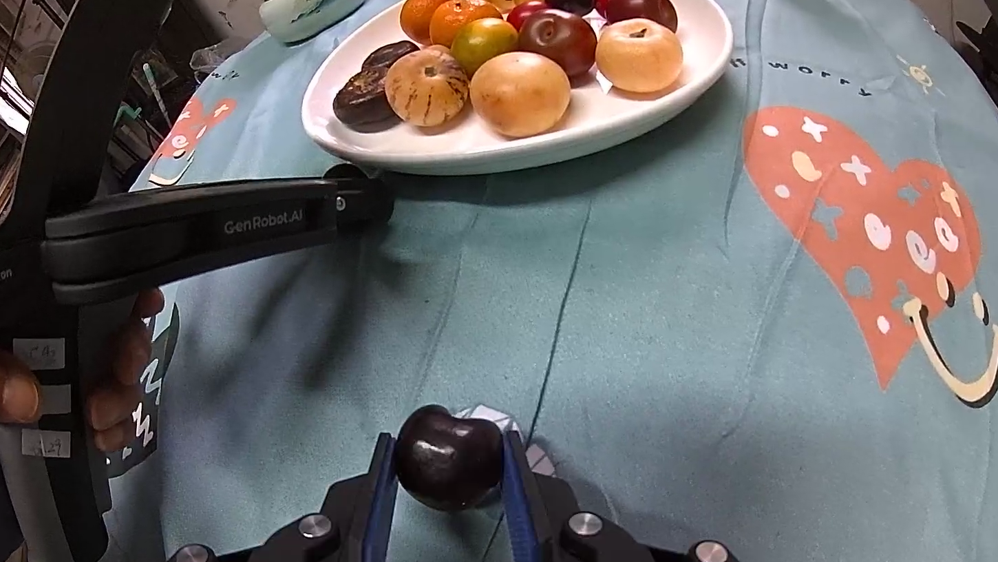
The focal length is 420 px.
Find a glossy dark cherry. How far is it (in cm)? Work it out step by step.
Pixel: (447, 463)
Endpoints: (435, 509), (462, 417)
Apparent size = sqrt((462 - 435)^2 + (509 - 417)^2) = 96 px
Actual size ≈ 2.7 cm
Distance = focal length * actual size / apparent size = 420 * 2.7 / 96 = 11.8 cm
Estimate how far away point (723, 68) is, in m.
0.123
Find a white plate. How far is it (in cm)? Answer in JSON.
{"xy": [492, 161], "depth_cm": 14.6}
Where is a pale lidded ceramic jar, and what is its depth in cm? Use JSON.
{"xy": [313, 3], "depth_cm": 33.6}
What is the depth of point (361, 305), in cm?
17.8
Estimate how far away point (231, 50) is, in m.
0.833
